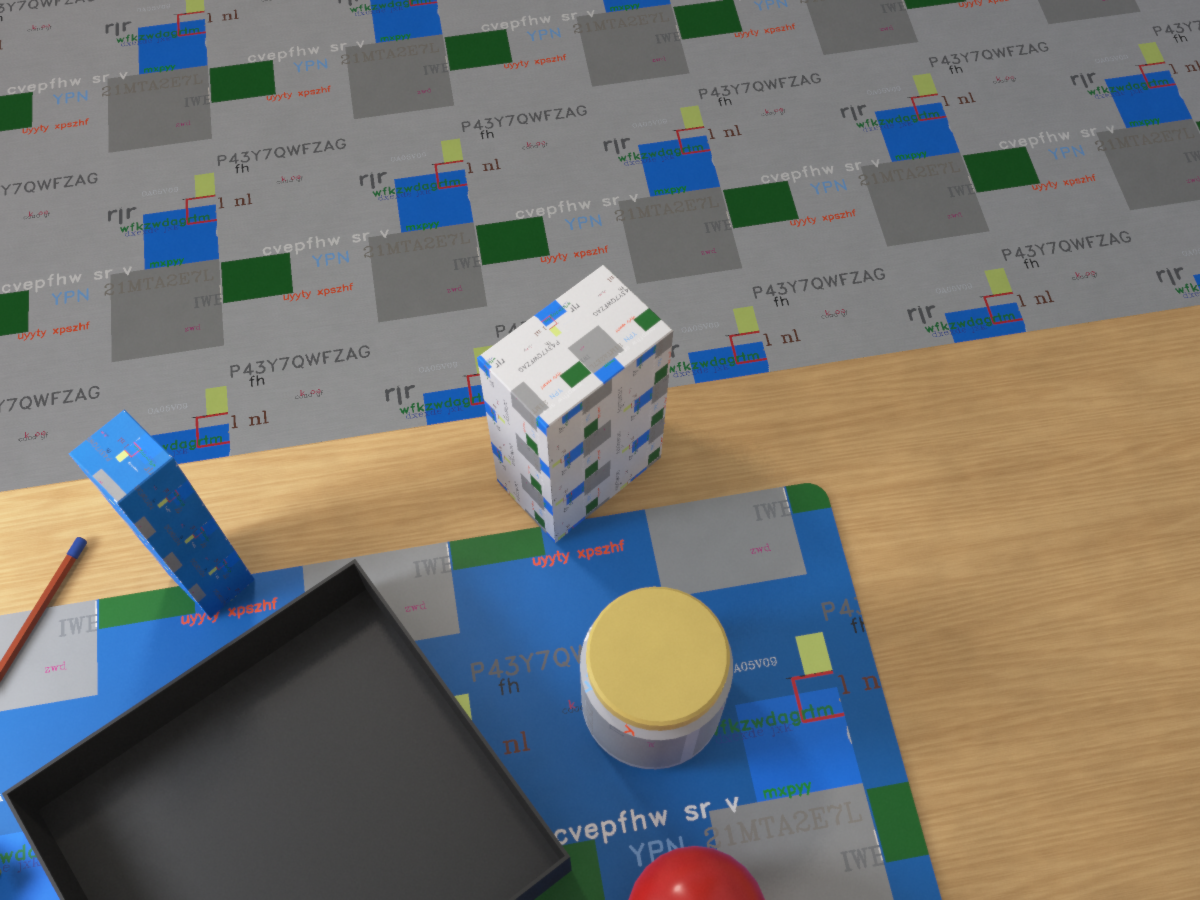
### Please report the distance between the lens and the box at 577,401. I need it in inches. A rough figure will do.
29 inches

### what is distance between the box at 577,401 and the jar at 655,677
I need it in inches. A rough figure will do.
6 inches

### What's the distance from my viewpoint to the jar at 655,677 (inches)? A rough figure will do.
29 inches

### the bin at 292,777 further from lens than pixel 499,3
No

### Let me check the distance from the bin at 292,777 to pixel 650,378. I need it in inches. A rough figure will do.
13 inches

